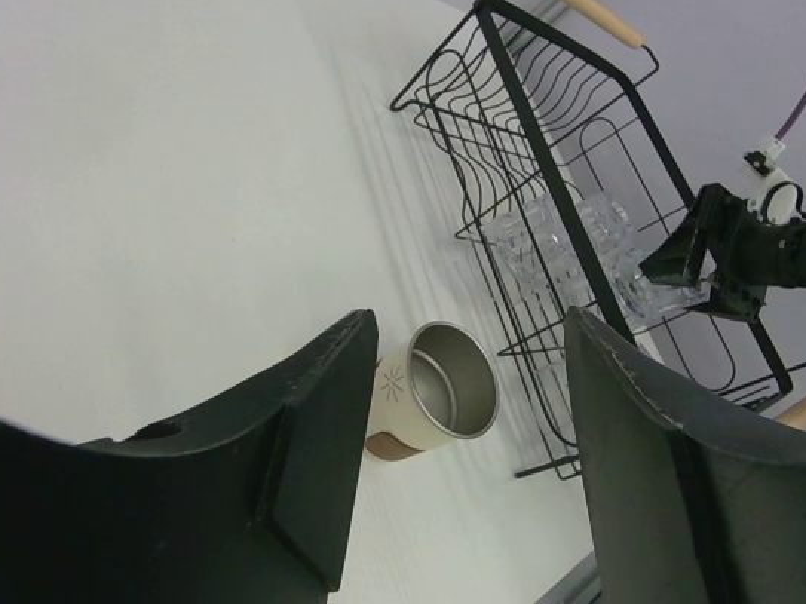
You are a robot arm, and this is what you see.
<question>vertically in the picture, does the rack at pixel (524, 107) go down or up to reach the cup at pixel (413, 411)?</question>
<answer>down</answer>
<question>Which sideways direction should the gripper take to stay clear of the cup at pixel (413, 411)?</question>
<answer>right</answer>
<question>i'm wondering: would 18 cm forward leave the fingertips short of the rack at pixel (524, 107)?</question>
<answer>yes</answer>
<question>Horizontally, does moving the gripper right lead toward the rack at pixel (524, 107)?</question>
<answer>yes</answer>
